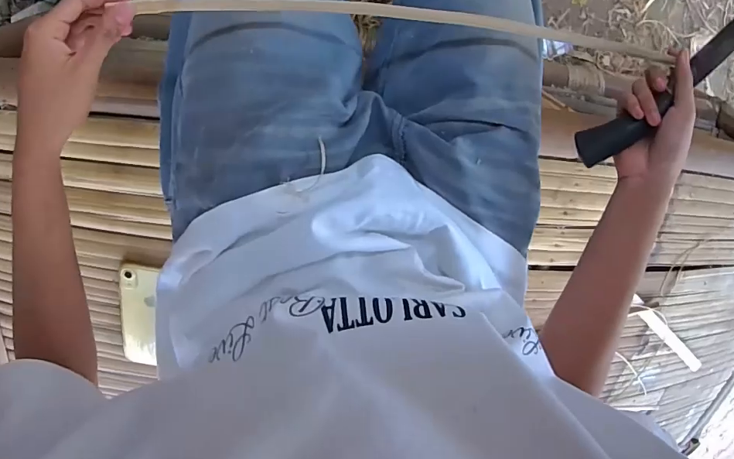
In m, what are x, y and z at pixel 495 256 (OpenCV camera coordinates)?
(0.107, 0.025, 0.387)

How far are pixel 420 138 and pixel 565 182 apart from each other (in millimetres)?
258

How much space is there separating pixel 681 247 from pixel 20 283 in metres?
0.811

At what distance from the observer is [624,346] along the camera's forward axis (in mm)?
689

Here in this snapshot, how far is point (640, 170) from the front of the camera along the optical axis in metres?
0.361

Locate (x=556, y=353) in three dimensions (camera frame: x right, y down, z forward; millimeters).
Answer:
(172, 115, 395)

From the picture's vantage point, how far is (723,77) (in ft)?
3.955

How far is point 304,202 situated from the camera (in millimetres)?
331

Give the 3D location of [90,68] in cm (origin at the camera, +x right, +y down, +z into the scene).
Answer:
(-18.5, -10.5, 26.8)

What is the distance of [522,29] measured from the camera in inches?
14.65

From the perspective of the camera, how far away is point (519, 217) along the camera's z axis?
1.335 feet

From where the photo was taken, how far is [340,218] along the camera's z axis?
31.9cm

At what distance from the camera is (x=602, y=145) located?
0.386m

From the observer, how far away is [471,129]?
36.1cm
